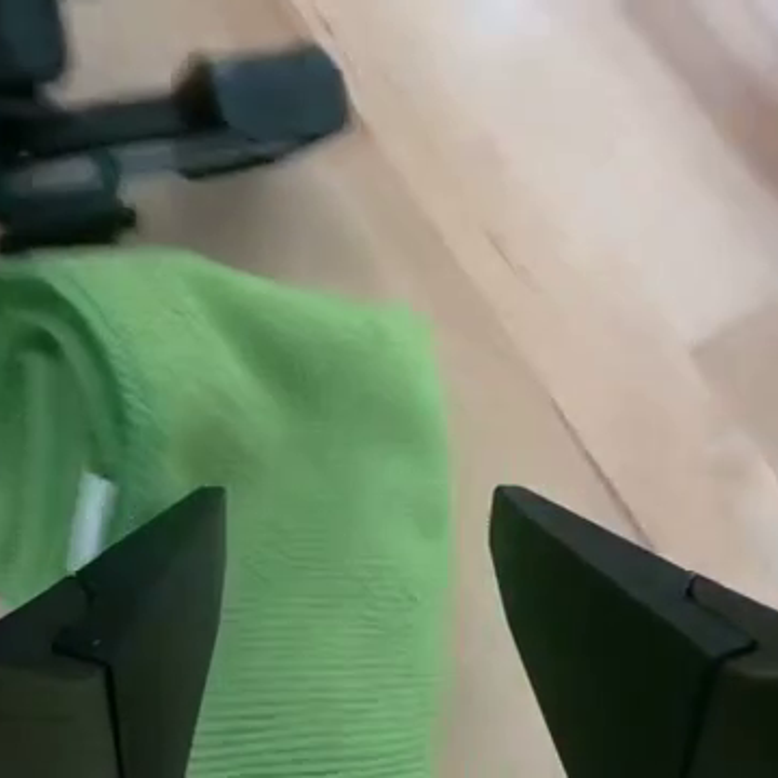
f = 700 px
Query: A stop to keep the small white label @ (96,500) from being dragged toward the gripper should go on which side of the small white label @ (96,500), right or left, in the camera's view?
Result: Right
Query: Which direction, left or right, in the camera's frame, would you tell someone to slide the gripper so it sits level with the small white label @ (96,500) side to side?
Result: Left
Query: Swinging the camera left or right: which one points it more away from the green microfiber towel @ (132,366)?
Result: Right
